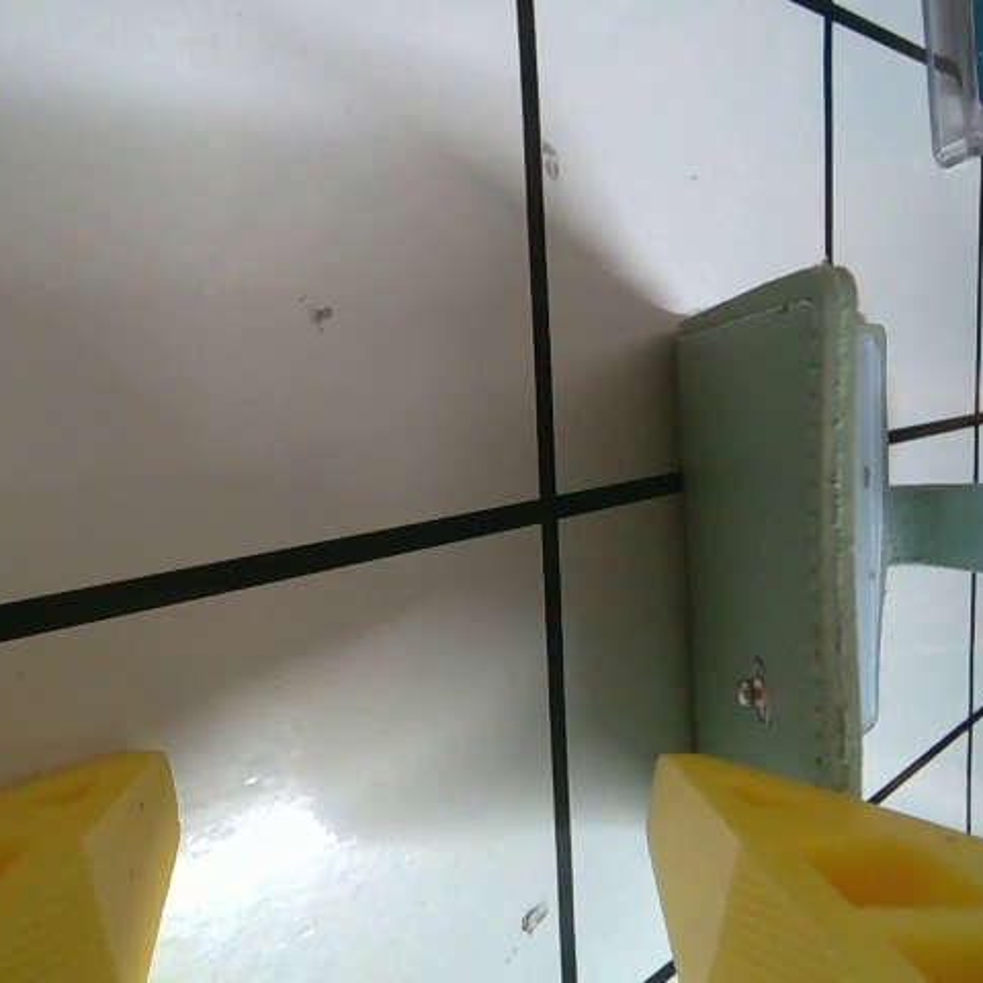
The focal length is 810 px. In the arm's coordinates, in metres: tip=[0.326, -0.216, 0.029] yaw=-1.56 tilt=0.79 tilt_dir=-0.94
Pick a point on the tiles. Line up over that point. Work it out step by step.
Tiles: pixel (160, 308)
Spot straight below the gripper: (320, 745)
Offset right in the image ≈ -0.022 m
Offset up in the image ≈ 0.056 m
Image right, in the arm's axes = (cos(yaw), sin(yaw)) = (cos(-1.56), sin(-1.56)) = (0.011, -1.000)
Image up, in the arm's axes = (-sin(yaw), cos(yaw)) = (1.000, 0.011)
Move = offset right * image right + offset up * image up = -0.022 * (0.011, -1.000) + 0.056 * (1.000, 0.011) = (0.056, 0.023) m
Target = tip + move = (0.326, -0.216) + (0.056, 0.023) = (0.382, -0.193) m
Length of the move = sqrt(0.056^2 + 0.023^2) = 0.061 m
Lined up before the move (within 0.02 m)? 0.061 >= 0.02, so no
